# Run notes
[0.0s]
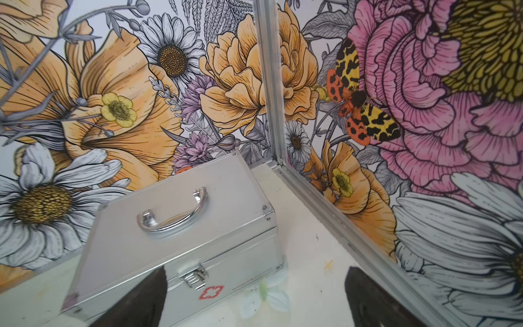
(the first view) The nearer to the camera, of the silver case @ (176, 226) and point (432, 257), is the silver case @ (176, 226).
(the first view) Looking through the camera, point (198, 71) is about 39.2 cm away.
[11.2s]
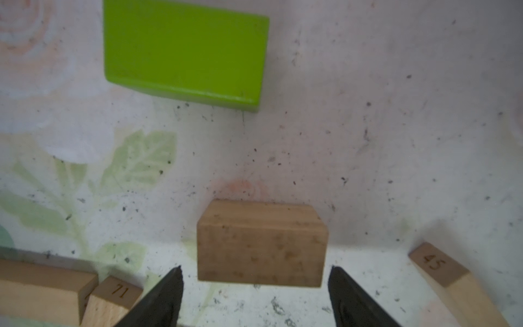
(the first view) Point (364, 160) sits 32.4 cm from the camera.
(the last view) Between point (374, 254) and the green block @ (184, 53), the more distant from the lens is point (374, 254).
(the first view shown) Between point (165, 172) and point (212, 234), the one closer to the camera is point (212, 234).
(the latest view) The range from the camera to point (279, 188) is 10.9 cm.
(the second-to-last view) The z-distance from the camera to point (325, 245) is 35.1 cm.
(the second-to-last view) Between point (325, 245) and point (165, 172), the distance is 40.7 cm.
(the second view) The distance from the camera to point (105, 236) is 11.8 cm.
